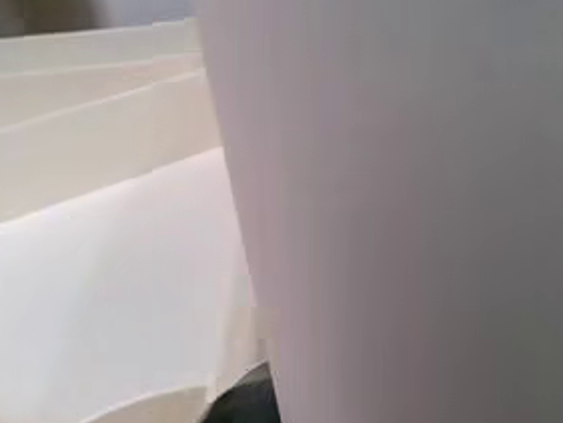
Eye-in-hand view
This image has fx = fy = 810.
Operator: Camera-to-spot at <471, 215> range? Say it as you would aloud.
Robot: Five centimetres.
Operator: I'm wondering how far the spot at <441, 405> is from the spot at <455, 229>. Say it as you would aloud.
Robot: One centimetre.
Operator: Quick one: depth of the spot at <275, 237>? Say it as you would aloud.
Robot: Six centimetres.
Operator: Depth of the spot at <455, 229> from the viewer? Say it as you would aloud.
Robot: Five centimetres.
